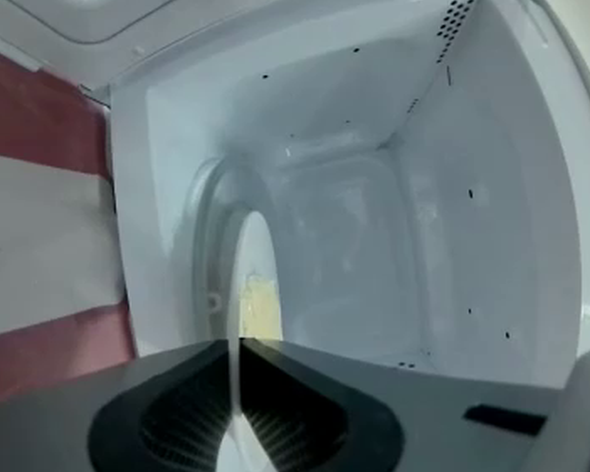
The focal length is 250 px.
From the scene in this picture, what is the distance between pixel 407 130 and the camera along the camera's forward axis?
0.256 meters

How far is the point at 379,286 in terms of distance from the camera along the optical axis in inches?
13.64

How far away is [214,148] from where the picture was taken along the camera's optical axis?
6.79 inches

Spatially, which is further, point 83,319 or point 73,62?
point 83,319

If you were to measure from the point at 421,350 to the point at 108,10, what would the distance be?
0.434 meters

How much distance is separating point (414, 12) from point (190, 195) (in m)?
0.149

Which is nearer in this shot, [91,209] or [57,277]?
[57,277]

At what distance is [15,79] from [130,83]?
6.1 cm

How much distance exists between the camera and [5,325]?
57 mm

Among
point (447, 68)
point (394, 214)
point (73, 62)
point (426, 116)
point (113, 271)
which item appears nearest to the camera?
point (73, 62)

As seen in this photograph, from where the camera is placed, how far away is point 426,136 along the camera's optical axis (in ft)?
0.746

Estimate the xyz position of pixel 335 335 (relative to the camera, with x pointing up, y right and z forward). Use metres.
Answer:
(-0.139, 0.060, 0.358)

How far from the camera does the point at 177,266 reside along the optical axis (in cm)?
11.3

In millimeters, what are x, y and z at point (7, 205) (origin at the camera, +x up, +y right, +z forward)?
(10, -117, 63)

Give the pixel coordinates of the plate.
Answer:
(254, 264)

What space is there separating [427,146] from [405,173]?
0.077 metres

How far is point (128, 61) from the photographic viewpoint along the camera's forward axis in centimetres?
8.6

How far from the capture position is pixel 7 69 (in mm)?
55
